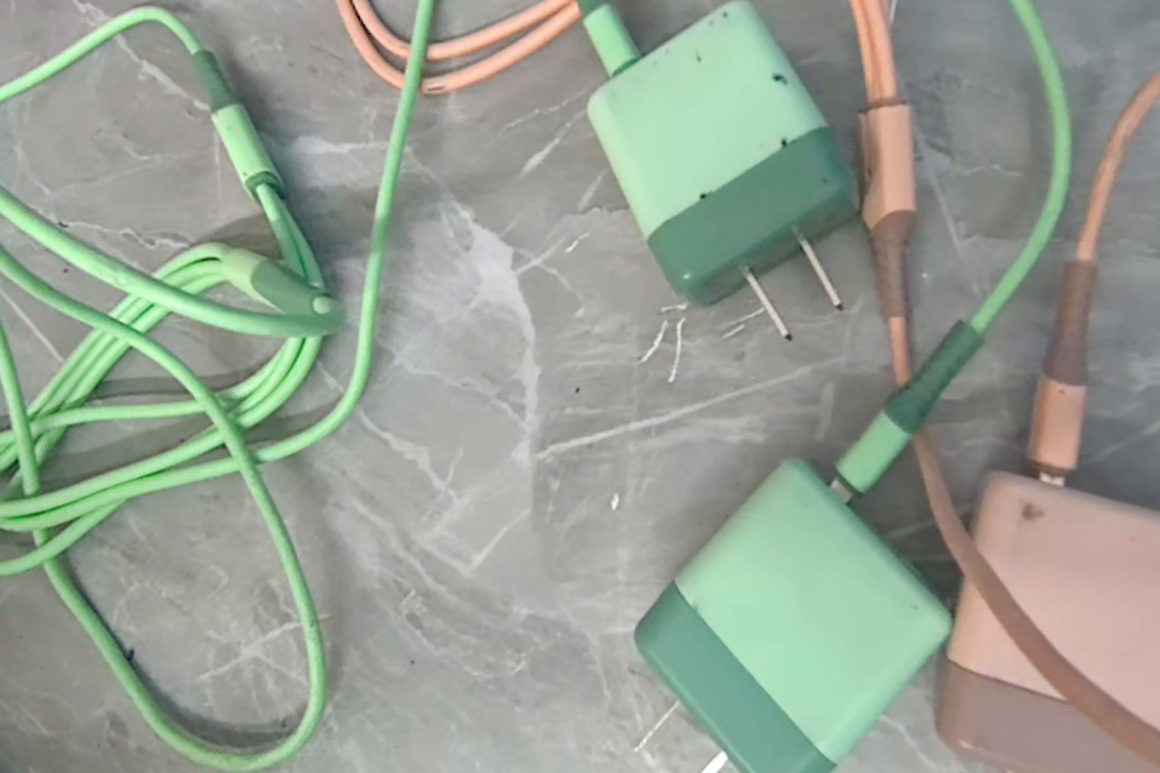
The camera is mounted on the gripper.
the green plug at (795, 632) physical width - 5 centimeters
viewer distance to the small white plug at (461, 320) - Small white plug not found
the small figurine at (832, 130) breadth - Small figurine not found
